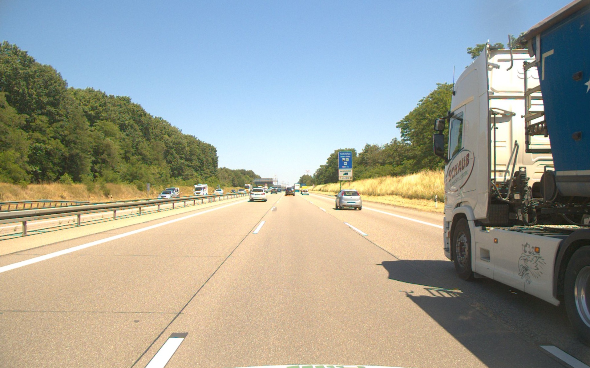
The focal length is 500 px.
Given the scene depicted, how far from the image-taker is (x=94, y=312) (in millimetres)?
6064

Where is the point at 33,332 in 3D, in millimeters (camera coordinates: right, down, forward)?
(-2729, 1485, 5230)

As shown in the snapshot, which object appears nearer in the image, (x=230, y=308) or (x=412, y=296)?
(x=230, y=308)

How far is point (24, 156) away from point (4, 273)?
65.4 metres

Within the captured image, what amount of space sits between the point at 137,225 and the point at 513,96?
16.2 meters

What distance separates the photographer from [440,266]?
397 inches

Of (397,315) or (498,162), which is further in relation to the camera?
(498,162)

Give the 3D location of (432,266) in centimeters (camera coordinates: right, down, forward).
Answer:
(279, 159, 1008)

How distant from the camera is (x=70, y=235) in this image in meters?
15.7

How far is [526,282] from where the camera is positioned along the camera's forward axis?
6.32 metres

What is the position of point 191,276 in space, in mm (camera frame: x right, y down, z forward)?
(-1758, 1506, 8525)

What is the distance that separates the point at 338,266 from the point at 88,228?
12.1 meters

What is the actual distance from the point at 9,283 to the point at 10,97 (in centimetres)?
8344

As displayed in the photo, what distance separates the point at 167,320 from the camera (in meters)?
5.83

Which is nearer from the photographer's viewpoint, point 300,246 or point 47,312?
point 47,312

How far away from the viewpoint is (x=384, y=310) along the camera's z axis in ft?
21.0

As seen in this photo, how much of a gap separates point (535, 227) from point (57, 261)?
889cm

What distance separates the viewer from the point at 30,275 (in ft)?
28.0

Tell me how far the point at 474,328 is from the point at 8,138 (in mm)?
71536

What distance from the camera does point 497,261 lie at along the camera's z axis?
288 inches

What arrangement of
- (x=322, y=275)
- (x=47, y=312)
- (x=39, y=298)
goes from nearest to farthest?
(x=47, y=312), (x=39, y=298), (x=322, y=275)

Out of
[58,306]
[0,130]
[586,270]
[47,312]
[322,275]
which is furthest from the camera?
[0,130]

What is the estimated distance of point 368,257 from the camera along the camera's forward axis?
1124 cm
